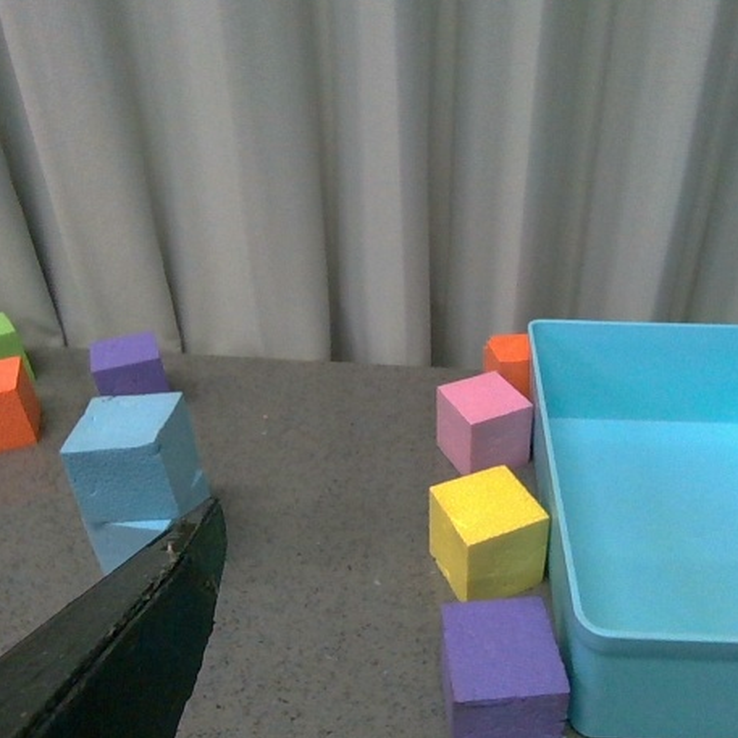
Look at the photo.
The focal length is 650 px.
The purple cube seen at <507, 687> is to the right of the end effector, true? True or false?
True
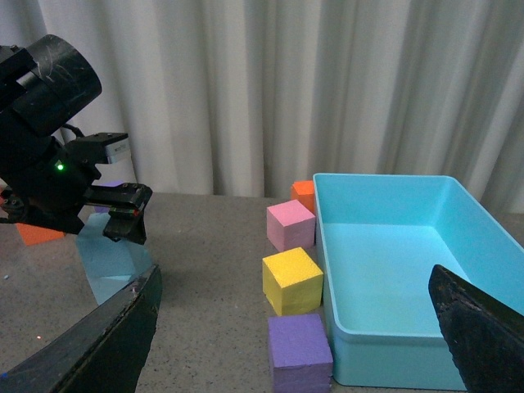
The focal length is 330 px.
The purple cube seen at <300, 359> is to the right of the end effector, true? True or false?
True
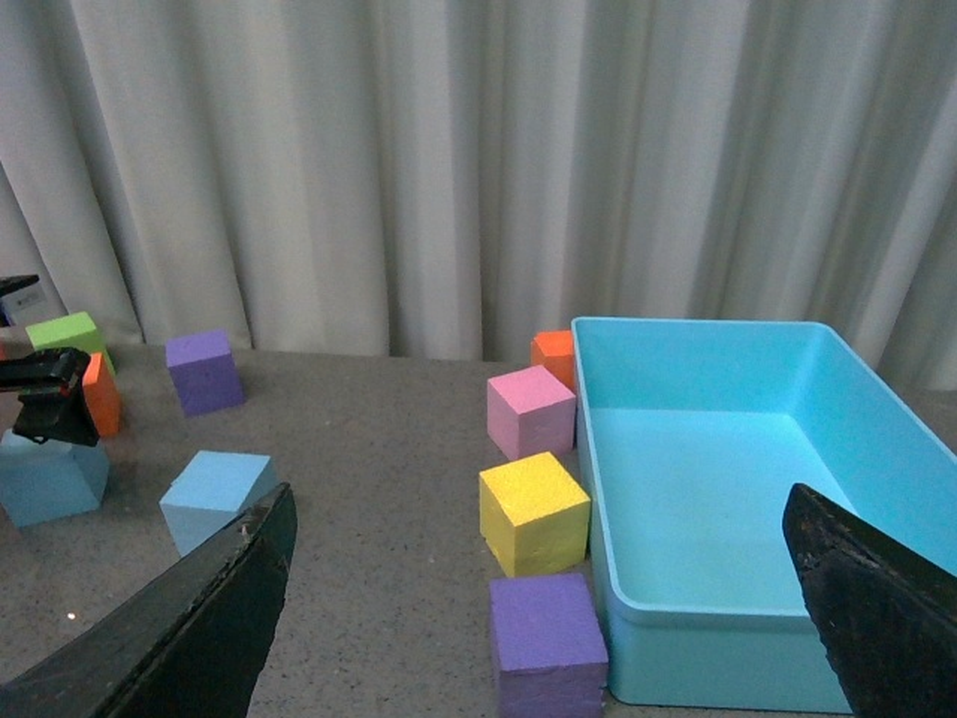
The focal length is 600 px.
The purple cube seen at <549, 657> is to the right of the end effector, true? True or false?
True
